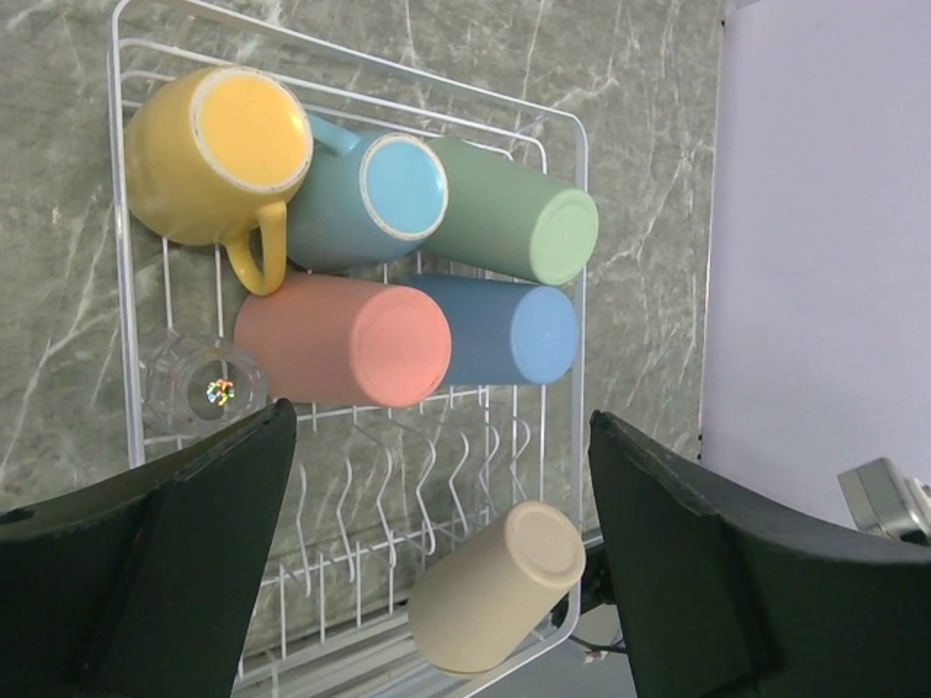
the yellow mug @ (221, 141) distance (gripper tips): 17.7 cm
the green cup @ (515, 221) from gripper fingertips: 21.0 cm
the blue cup @ (515, 330) fingertip range: 18.8 cm
measured fingertip distance to the beige cup @ (486, 595): 25.8 cm
